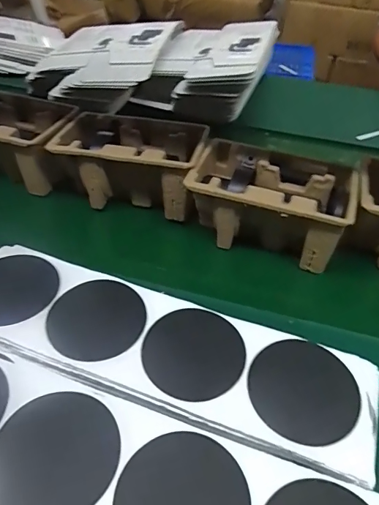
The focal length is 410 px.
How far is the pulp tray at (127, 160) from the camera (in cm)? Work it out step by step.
Endpoints: (46, 145), (193, 167)
Real size ≈ 24.3 cm
Size in the image = √((193 - 46)² + (167 - 145)²) = 149 px
Distance from the camera = focal length · real size / size in the image = 410 · 24.3 / 149 = 66.9 cm
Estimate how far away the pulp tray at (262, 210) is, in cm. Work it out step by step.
Endpoints: (183, 180), (355, 220)
Real size ≈ 26.2 cm
Size in the image = √((355 - 183)² + (220 - 180)²) = 177 px
Distance from the camera = focal length · real size / size in the image = 410 · 26.2 / 177 = 60.7 cm
